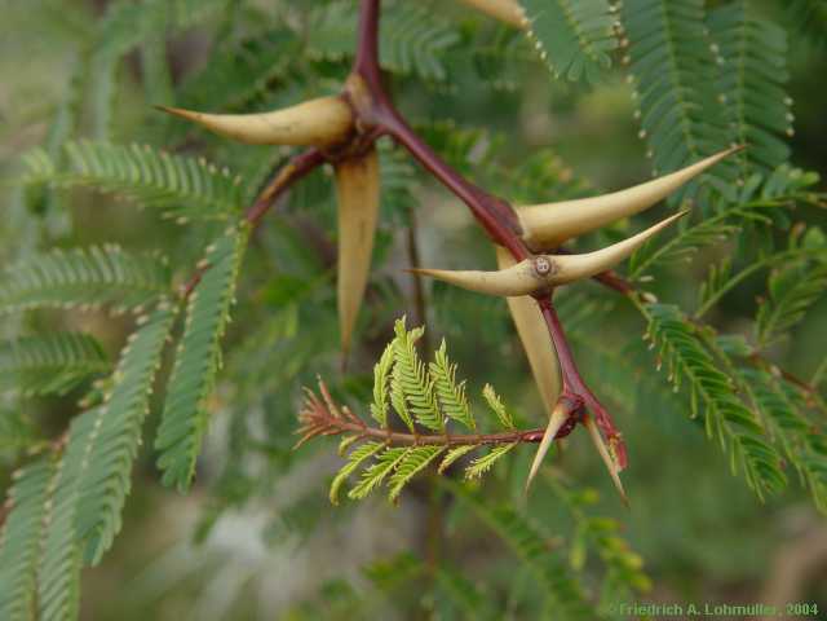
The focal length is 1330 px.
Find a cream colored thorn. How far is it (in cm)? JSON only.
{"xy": [547, 268], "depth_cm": 21.0}
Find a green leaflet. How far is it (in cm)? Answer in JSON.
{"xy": [199, 361], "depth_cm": 25.8}
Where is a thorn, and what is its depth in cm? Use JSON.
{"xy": [606, 457], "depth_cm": 20.4}
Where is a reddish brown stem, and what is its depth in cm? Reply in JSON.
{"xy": [578, 382], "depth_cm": 20.6}
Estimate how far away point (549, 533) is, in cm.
33.8
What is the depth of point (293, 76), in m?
0.341
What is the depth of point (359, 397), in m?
0.327
